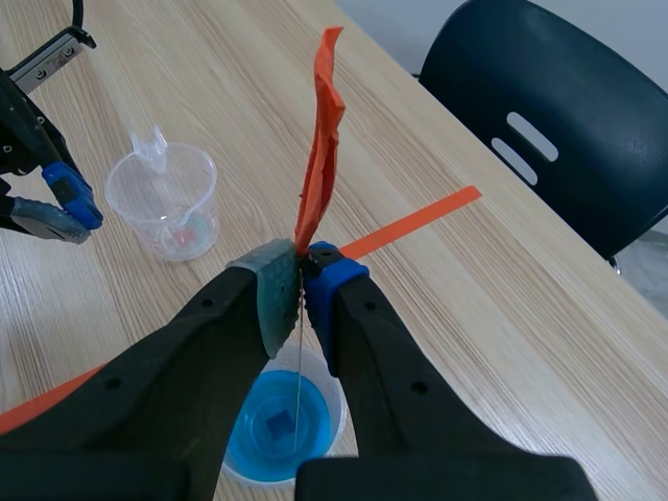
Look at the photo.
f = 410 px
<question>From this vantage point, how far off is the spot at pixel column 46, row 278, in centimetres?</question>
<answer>About 39.2 cm.</answer>
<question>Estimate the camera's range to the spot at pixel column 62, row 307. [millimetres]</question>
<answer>About 378 mm.</answer>
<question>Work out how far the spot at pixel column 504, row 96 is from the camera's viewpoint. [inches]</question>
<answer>About 24.5 in.</answer>
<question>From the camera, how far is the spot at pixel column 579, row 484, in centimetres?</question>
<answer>About 4.4 cm.</answer>
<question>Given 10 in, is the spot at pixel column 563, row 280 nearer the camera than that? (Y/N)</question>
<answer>N.</answer>
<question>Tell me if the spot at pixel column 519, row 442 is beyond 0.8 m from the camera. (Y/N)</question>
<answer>N.</answer>
